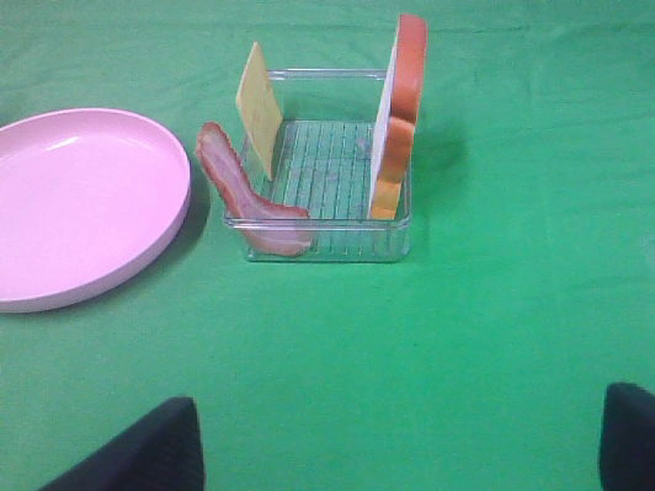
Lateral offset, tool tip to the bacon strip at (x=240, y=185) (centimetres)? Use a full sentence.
Taken left-right from the claw, the bacon strip at (x=240, y=185) is located 10.4 centimetres left.
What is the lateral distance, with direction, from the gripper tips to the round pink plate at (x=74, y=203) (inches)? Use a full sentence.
The left-right offset of the round pink plate at (x=74, y=203) with respect to the end effector is 9.5 inches left.
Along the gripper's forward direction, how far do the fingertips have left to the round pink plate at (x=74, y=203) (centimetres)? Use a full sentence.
In the gripper's forward direction, the gap from the tips to the round pink plate at (x=74, y=203) measures 37.6 centimetres.
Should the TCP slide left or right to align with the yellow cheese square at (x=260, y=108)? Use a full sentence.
The side of the gripper that the yellow cheese square at (x=260, y=108) is on is the left.
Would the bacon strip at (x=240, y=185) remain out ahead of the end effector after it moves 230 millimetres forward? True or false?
True
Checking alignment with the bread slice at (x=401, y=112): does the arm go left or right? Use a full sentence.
In this image, the bread slice at (x=401, y=112) sits on the gripper's right.
